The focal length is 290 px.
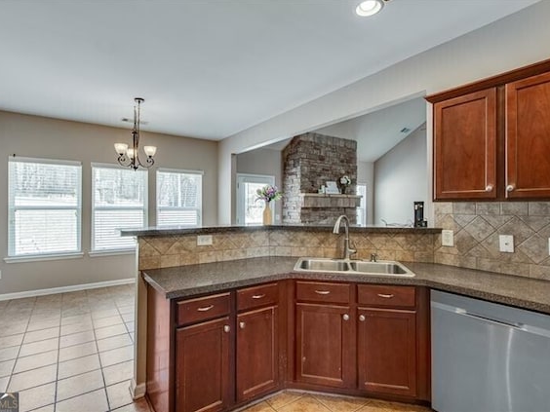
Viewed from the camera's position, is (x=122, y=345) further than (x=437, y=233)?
Yes

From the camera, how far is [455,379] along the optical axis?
5.99 ft

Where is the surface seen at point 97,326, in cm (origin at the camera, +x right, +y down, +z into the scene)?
(-203, 138, 333)

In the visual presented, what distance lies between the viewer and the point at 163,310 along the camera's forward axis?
1.81m

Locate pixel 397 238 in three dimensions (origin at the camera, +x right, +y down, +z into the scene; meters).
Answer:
(1.06, 0.28, 2.57)

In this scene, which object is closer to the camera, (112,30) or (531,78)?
(531,78)

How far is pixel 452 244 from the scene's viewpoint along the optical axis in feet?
7.82

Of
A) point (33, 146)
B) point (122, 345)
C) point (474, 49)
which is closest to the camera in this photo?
point (474, 49)

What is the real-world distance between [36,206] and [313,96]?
14.4ft

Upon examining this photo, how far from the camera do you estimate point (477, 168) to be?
6.44ft

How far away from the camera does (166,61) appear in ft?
9.32

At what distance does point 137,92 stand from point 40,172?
228 centimetres

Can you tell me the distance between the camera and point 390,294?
2.01 meters

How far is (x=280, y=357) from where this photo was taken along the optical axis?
7.07ft

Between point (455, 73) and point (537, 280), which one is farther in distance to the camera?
point (455, 73)

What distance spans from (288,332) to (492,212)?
5.67 ft

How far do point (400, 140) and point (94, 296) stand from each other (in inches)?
315

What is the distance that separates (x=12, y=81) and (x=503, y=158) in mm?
4668

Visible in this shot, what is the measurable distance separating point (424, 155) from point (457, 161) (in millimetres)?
6490

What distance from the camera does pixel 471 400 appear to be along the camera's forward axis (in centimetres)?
176

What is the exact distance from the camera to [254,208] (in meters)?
6.59

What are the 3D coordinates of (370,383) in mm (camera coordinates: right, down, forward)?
(660, 1234, 2061)

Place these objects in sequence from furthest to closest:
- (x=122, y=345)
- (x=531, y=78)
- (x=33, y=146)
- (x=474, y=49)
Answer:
(x=33, y=146) → (x=122, y=345) → (x=474, y=49) → (x=531, y=78)
